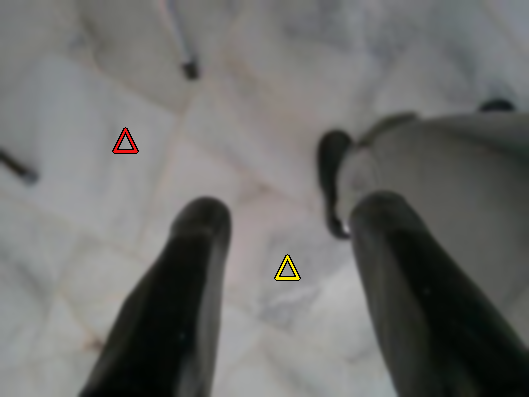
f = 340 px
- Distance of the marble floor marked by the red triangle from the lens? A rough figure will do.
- From the lens, the marble floor marked by the red triangle is about 59 centimeters away.
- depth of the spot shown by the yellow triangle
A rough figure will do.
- Relative to the camera, the spot shown by the yellow triangle sits at a depth of 62 centimeters.
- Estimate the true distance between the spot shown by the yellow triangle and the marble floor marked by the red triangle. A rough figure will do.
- The actual distance between the spot shown by the yellow triangle and the marble floor marked by the red triangle is close to 37 centimeters.
